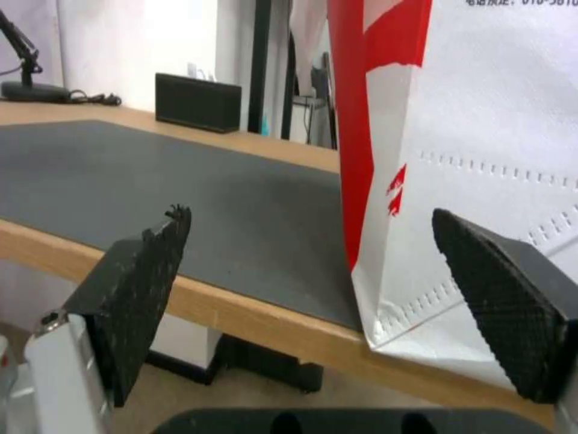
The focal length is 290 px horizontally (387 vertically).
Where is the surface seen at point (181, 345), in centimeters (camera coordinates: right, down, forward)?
(-42.0, 37.4, 113.1)

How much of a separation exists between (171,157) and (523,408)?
521 mm

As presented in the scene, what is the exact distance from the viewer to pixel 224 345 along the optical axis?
121.8 cm

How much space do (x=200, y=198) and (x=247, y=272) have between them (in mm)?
157

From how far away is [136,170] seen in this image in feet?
1.426

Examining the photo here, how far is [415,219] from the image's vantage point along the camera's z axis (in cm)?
18.0

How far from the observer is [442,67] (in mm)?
164

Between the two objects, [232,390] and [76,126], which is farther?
[232,390]

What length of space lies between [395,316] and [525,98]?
0.118 meters

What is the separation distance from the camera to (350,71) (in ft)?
0.691

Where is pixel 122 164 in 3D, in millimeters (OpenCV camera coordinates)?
(-260, -60, 451)

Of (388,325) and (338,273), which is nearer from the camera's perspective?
(388,325)

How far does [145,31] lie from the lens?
891 millimetres

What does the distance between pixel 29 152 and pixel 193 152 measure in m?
0.246

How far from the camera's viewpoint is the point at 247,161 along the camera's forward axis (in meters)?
0.569

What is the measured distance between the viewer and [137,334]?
0.283 ft

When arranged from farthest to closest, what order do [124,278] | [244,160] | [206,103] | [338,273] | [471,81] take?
[206,103] > [244,160] > [338,273] > [471,81] > [124,278]

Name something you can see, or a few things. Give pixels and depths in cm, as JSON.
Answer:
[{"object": "bag", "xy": [469, 150], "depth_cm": 16.5}]
